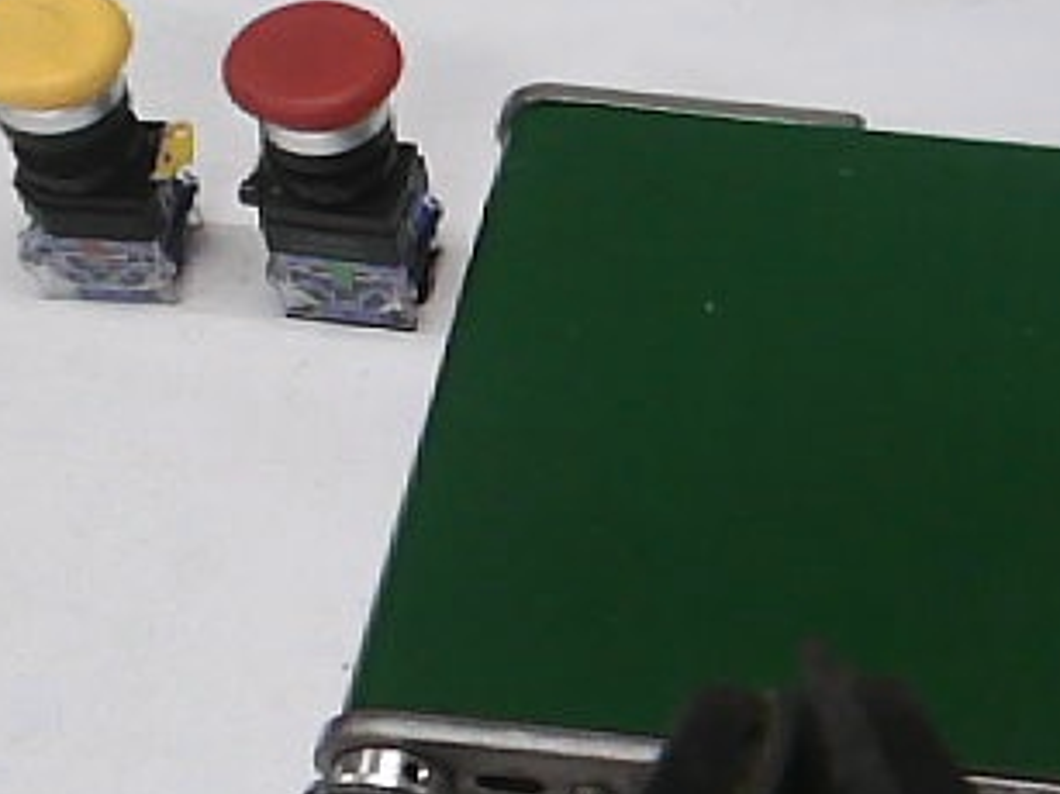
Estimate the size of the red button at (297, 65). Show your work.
Physical span: about 3.7 cm
Opposite edges: (226, 65), (402, 65)
Apparent span = 402 - 226 = 176 px
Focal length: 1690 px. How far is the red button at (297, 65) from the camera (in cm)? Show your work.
Depth = focal length * physical span / apparent span = 1690 * 3.7 / 176 = 35.5 cm
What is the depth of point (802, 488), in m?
0.315
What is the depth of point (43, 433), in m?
0.397
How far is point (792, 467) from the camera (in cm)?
31.8
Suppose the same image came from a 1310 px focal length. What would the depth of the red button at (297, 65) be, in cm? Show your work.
Depth = focal length * physical span / apparent span = 1310 * 3.7 / 176 = 27.5 cm
